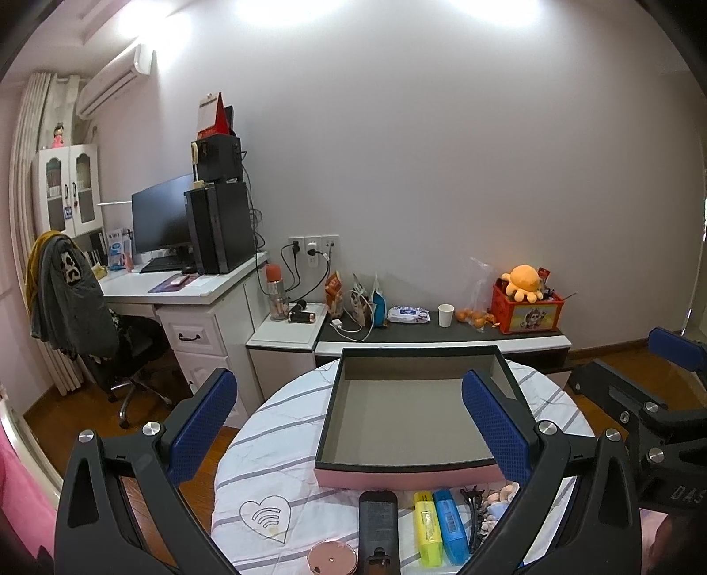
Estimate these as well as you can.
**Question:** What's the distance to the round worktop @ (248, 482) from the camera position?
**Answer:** Roughly 26.8cm

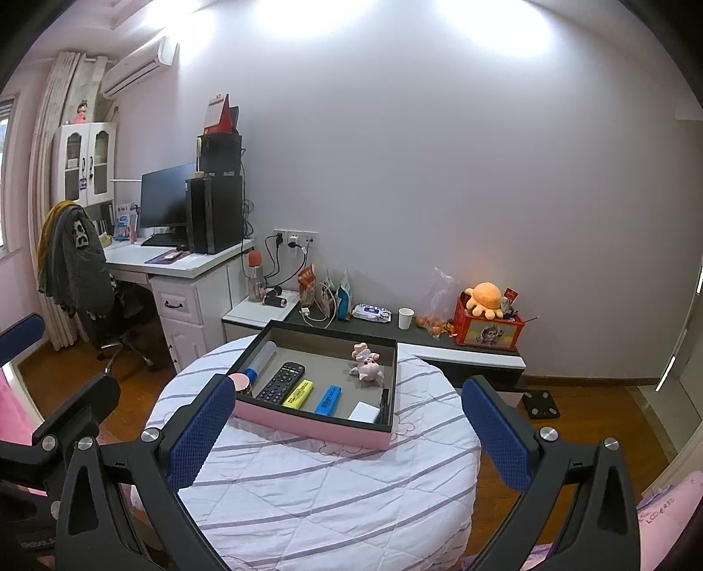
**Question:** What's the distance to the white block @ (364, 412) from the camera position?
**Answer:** Roughly 40.2cm

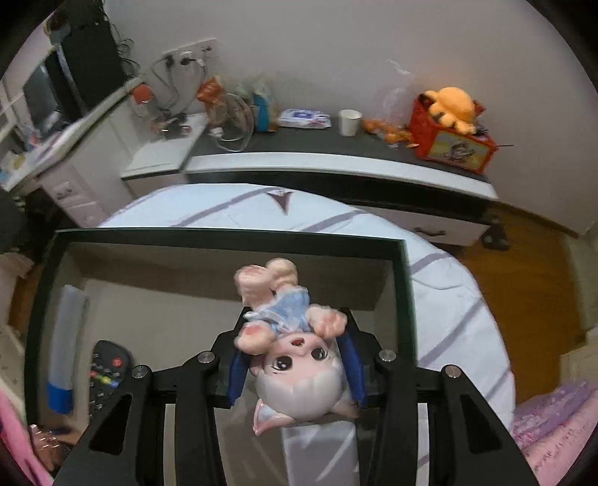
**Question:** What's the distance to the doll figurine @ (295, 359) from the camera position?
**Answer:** Roughly 8.6cm

